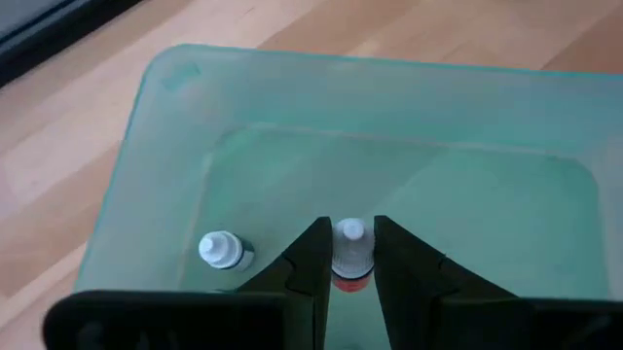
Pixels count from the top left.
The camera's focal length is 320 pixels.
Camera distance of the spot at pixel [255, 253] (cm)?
18.6
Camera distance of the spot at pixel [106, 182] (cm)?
20.7
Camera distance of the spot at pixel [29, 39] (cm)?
22.7
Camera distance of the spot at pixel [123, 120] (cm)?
22.1
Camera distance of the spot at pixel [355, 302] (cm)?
17.4
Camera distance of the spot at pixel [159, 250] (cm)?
18.9
